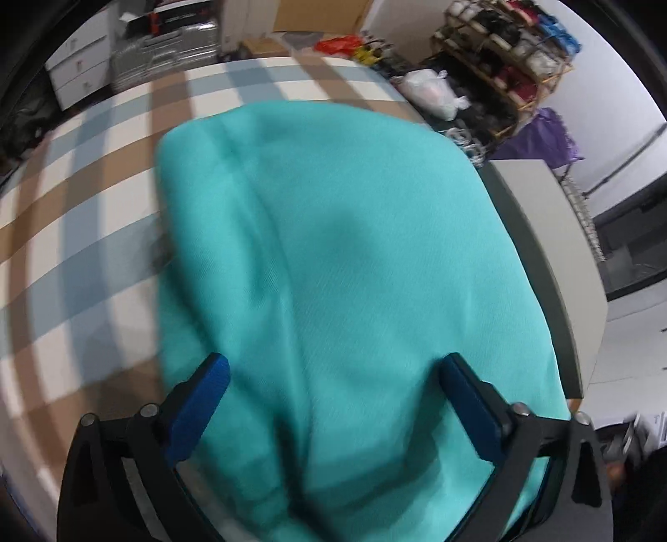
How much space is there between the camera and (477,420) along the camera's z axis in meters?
0.068

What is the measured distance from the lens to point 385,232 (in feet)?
0.357

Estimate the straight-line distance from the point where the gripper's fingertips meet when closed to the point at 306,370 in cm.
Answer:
4.0

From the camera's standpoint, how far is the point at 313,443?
0.274 ft

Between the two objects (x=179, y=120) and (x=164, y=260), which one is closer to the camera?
(x=164, y=260)

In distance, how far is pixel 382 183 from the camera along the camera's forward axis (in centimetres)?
11.6

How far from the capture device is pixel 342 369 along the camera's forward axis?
92 mm

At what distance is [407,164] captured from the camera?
121mm

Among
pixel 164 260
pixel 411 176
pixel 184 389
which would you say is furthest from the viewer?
pixel 164 260

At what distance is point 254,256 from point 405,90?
1.112 m

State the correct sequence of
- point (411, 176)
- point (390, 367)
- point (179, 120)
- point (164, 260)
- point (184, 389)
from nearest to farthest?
1. point (184, 389)
2. point (390, 367)
3. point (411, 176)
4. point (164, 260)
5. point (179, 120)

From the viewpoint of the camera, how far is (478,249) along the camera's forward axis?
0.116m

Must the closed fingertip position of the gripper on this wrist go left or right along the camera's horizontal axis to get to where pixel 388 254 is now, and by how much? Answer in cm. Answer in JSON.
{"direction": "right", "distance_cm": 2.3}

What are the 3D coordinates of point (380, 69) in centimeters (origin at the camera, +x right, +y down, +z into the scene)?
(24.1, -111.1, 96.4)

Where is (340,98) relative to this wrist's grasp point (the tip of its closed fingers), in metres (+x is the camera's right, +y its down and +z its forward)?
(0.010, -0.324, 0.191)

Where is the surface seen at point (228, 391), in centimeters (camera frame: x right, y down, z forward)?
(-4.3, 4.3, 9.3)

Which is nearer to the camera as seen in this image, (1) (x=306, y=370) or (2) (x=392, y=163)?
(1) (x=306, y=370)

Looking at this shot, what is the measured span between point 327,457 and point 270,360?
44mm

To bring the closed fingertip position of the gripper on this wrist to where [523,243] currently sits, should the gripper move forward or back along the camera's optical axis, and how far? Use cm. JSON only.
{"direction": "forward", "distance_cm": 15.3}

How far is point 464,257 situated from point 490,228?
3.3 centimetres

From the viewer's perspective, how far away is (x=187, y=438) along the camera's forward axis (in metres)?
0.063

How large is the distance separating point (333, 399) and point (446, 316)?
58 millimetres

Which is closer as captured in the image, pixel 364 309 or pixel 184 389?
pixel 184 389

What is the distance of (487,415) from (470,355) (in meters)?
0.042

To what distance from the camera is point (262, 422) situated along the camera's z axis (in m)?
0.088

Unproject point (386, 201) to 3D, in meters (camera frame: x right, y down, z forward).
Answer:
(0.024, -0.039, 0.113)

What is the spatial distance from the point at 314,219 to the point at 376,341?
58mm
